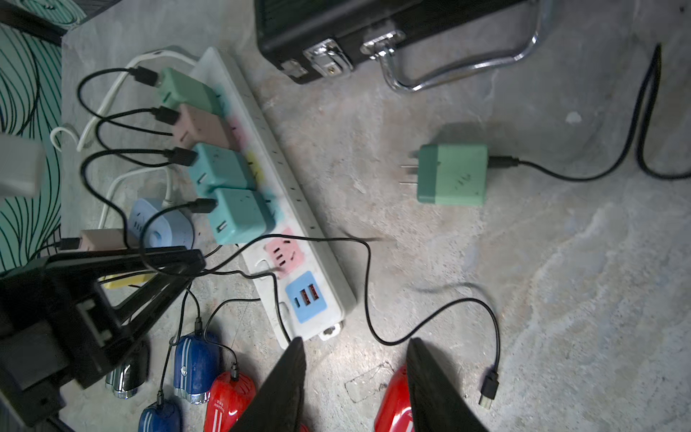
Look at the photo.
Is the gripper pointing at the loose green adapter at pixel column 452, row 179 tightly enough, meaning within 0.03 metres?
Answer:
No.
quick check: the strip at pixel column 286, row 199 left or right of the tool tip
Answer:
Left.
How much does the wrist need to advance for the fingertips to be even with the loose green adapter at pixel column 452, row 179? I need it in meters.
Answer:
0.102 metres.
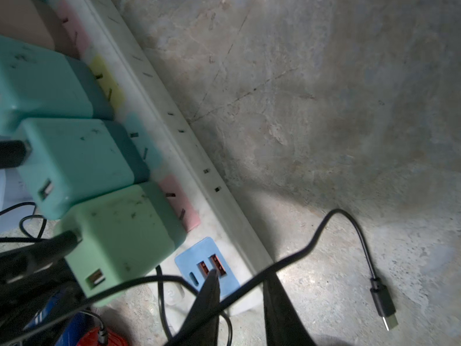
Is the gripper pointing at the small flat plug at pixel column 383, row 308 tightly enough, meaning within 0.039 metres?
Answer:
No.
How much does the wrist need to advance for the fingertips to be even with the small flat plug at pixel column 383, row 308? I need it in meters.
Answer:
0.009 metres.
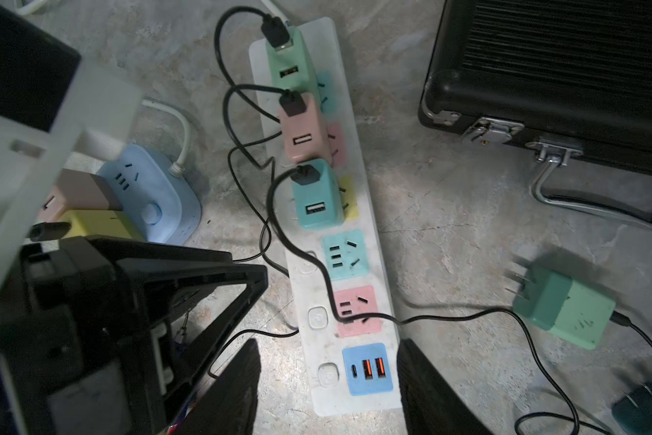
How much does the wrist need to advance for the fingertips to be even with the black case at pixel column 554, row 74? I need it in meters.
Answer:
0.109 metres.
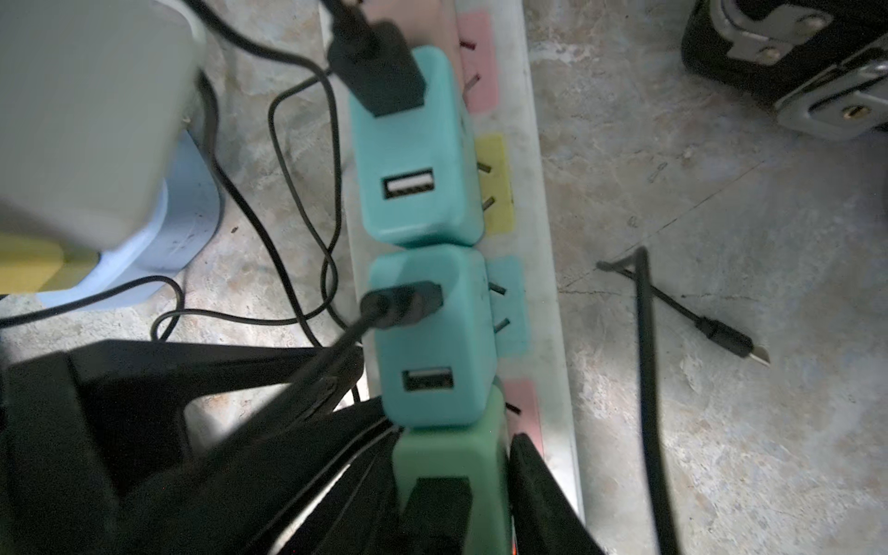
How much does the wrist need to advance for the fingertips to be even with the bare plug at pixel column 720, row 337? I need it in meters.
Answer:
0.043 metres.
